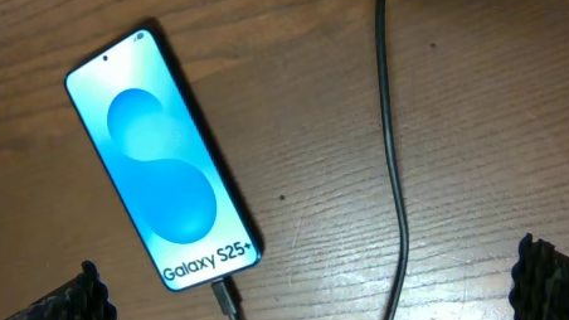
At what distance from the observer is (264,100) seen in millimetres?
238

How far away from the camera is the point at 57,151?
282mm

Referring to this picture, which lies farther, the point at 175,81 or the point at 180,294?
the point at 180,294

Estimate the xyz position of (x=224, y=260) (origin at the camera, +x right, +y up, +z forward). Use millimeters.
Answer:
(-37, -62, 256)

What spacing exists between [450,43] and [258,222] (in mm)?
150

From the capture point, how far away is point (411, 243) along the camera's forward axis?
0.765ft

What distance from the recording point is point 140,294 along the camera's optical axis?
28.8cm

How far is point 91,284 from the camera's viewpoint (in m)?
0.092

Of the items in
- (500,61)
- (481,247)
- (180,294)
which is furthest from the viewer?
(180,294)

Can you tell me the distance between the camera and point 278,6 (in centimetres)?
22.6

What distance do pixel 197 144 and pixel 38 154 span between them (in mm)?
126

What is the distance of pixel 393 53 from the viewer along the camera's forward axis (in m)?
0.215

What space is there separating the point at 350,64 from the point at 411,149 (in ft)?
0.187

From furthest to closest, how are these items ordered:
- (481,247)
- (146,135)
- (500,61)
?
1. (146,135)
2. (481,247)
3. (500,61)

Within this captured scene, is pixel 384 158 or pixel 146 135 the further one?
pixel 146 135

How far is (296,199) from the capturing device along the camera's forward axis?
245 millimetres

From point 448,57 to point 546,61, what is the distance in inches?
1.86

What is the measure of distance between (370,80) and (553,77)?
0.091m

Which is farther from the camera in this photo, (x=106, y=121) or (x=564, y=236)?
(x=106, y=121)

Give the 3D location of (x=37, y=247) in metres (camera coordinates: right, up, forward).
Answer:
(-0.180, -0.064, 0.303)

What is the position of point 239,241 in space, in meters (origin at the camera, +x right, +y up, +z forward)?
(-0.027, -0.049, 0.250)

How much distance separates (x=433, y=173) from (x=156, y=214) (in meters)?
0.170

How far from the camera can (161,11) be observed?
0.243m
